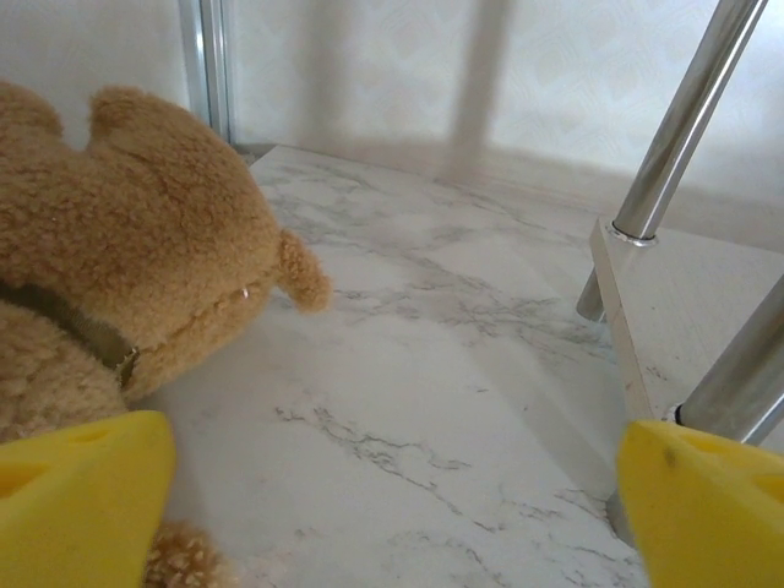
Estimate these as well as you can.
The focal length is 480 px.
In the camera's view, shifting the gripper which way, right or left, would narrow the sideways gap to the brown teddy bear?
left
With 12 o'clock as straight ahead, which is closer to the direction of the brown teddy bear for a viewer at the camera looking where it looks: 9 o'clock or 3 o'clock?
9 o'clock
